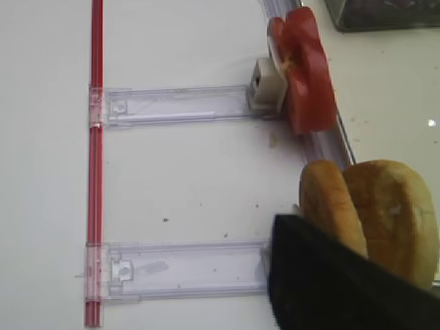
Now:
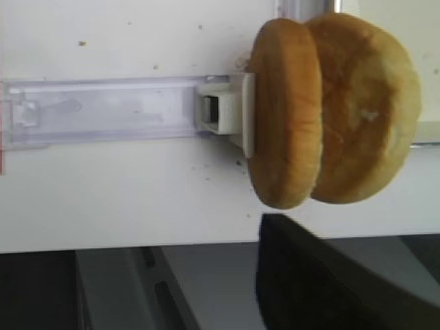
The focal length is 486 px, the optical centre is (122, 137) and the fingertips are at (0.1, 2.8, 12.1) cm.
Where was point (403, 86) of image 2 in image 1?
[408, 178]
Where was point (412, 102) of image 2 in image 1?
[420, 186]
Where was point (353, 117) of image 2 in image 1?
[387, 219]
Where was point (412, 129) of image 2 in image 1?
[429, 205]
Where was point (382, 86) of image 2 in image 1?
[395, 184]
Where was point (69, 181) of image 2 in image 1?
out of view
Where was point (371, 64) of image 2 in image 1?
[383, 176]
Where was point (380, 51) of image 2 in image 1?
[385, 165]
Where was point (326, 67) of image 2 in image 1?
[355, 198]
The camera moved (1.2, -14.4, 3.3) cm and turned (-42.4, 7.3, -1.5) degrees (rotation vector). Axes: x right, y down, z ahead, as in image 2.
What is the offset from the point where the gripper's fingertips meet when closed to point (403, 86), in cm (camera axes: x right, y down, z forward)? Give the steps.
Match in image 1: (408, 178)
Lens distortion: small
Without the rotation = (408, 178) rotated by (42.4, -7.3, 1.5) degrees = (388, -215)
Shift in y = -215 - 86 = -301 px
Pixels from centre = -215 - 137 = -352 px
Depth = (focal length * move down - pixels from centre * move ahead) / shift = (486 * (-14.4) - (-352) * 3.3) / (-301) = (-6998.4 - (-1161.6)) / (-301) = -5836.8 / (-301) = 19.4 cm
Right of the camera = (x - centre x) * depth / focal length = (403 - 122) * 19.4 / 486 = 11.2 cm
Down from the camera = (y - centre y) * depth / focal length = (86 - 137) * 19.4 / 486 = -2.0 cm
Offset = (right, down, depth) - fingertips = (11.2, -2.0, 19.4) - (0.1, 2.8, 12.1) = (11.1, -4.8, 7.3) cm
Is that point where the fingertips would close? no
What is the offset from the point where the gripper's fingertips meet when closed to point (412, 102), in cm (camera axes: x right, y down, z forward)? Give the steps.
Match in image 1: (420, 186)
Lens distortion: small
Without the rotation = (420, 186) rotated by (42.4, -7.3, 1.5) degrees = (397, -203)
Shift in y = -203 - 102 = -305 px
Pixels from centre = -203 - 137 = -340 px
Depth = (focal length * move down - pixels from centre * move ahead) / shift = (486 * (-14.4) - (-340) * 3.3) / (-305) = (-6998.4 - (-1122)) / (-305) = -5876.4 / (-305) = 19.3 cm
Right of the camera = (x - centre x) * depth / focal length = (412 - 122) * 19.3 / 486 = 11.5 cm
Down from the camera = (y - centre y) * depth / focal length = (102 - 137) * 19.3 / 486 = -1.4 cm
Offset = (right, down, depth) - fingertips = (11.5, -1.4, 19.3) - (0.1, 2.8, 12.1) = (11.4, -4.2, 7.2) cm
Is that point where the fingertips would close? no
